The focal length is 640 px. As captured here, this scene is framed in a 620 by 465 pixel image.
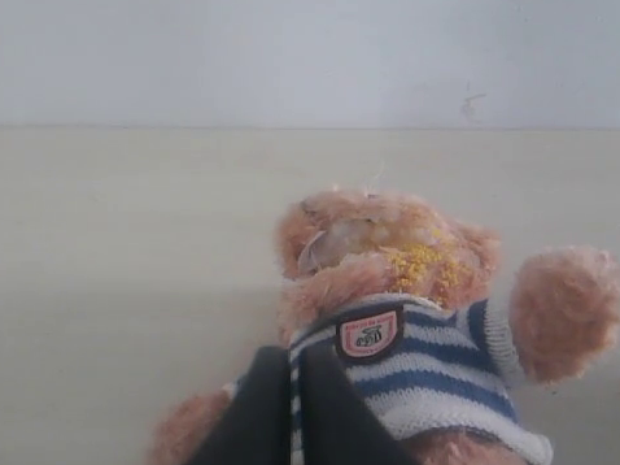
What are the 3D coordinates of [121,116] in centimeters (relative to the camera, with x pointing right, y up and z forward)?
(-20.2, 12.4, 67.7)

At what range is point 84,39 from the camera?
0.63m

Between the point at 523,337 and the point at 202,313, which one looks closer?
the point at 523,337

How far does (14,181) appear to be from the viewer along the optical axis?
57.7 cm

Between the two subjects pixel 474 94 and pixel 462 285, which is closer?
pixel 462 285

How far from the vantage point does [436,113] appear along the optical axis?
0.67 metres

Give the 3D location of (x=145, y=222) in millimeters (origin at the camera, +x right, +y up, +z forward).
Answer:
(-134, 8, 519)

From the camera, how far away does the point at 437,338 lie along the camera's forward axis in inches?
10.47

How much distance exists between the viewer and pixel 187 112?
0.67 m

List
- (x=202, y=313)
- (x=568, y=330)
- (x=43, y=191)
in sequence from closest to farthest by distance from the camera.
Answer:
(x=568, y=330), (x=202, y=313), (x=43, y=191)

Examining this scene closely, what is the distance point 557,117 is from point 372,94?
0.635 feet

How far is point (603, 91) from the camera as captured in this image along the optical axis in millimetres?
657

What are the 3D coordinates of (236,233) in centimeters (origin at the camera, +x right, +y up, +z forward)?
(-5.9, -0.1, 50.8)

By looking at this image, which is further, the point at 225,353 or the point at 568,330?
the point at 225,353

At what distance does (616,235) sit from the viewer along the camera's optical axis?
0.51 m

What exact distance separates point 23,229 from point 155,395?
224 mm

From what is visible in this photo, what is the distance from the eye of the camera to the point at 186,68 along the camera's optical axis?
0.65 meters

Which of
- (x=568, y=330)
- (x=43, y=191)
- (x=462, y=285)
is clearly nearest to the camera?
(x=568, y=330)

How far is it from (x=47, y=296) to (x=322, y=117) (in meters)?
0.35

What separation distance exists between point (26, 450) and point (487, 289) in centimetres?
25.3

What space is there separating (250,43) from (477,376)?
0.47m

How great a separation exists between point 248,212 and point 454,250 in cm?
23.6

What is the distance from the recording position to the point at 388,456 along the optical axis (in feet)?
0.26
